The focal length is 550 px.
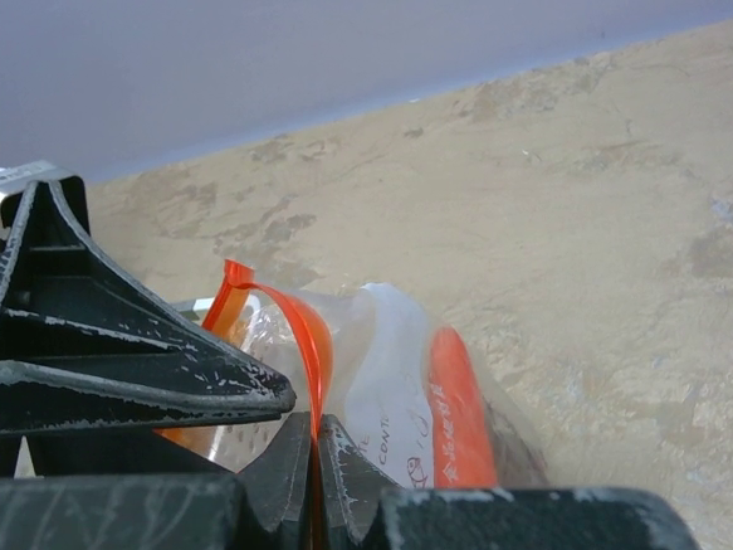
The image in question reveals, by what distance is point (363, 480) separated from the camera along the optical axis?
0.297ft

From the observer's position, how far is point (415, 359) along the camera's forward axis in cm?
20.3

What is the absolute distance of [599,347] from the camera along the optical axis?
38.3 cm

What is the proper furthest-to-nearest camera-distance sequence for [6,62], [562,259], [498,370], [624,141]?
1. [6,62]
2. [624,141]
3. [562,259]
4. [498,370]

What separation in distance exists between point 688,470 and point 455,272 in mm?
217

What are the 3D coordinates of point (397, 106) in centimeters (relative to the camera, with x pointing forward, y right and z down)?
(67.4, 3.7, -20.5)

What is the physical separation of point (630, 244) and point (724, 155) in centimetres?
11.5

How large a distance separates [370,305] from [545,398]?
0.213m

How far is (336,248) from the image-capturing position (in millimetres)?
542

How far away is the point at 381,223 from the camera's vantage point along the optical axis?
1.780 ft

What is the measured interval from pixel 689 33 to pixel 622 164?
0.199 metres

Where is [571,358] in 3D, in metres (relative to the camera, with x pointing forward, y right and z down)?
(0.384, 0.140, 0.057)

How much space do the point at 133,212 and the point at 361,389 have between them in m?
0.654

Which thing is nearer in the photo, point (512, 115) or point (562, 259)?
point (562, 259)

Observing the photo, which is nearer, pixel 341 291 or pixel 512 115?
pixel 341 291

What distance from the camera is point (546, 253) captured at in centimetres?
45.1

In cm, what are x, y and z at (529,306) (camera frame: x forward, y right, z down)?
(42.3, 12.3, 2.4)

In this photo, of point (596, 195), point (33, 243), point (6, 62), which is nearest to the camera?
point (33, 243)

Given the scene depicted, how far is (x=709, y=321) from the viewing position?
370 mm

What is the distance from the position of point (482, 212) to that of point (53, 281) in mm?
399

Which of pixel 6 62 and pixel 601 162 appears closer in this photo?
pixel 601 162

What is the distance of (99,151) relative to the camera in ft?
2.712

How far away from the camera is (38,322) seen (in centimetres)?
14.1
